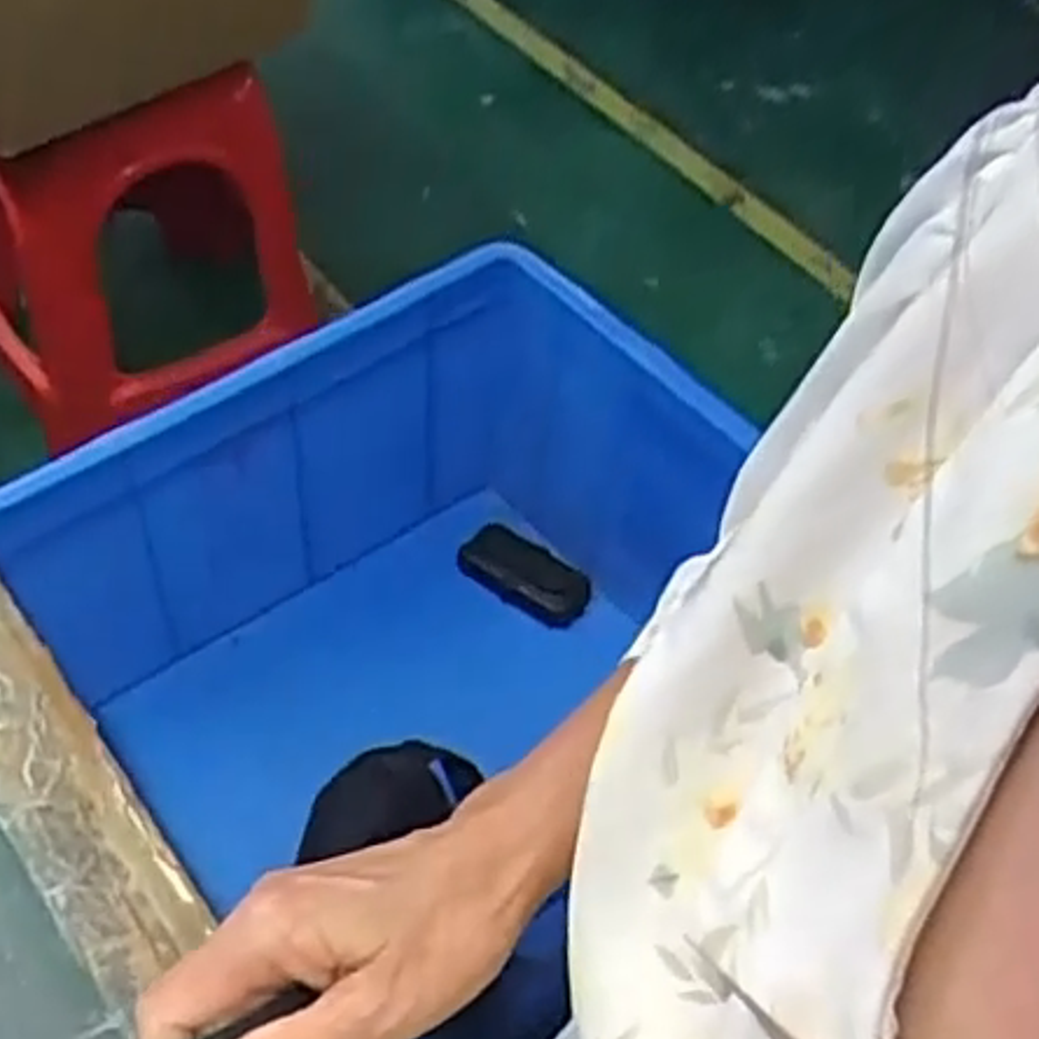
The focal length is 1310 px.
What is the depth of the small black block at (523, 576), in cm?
104.5
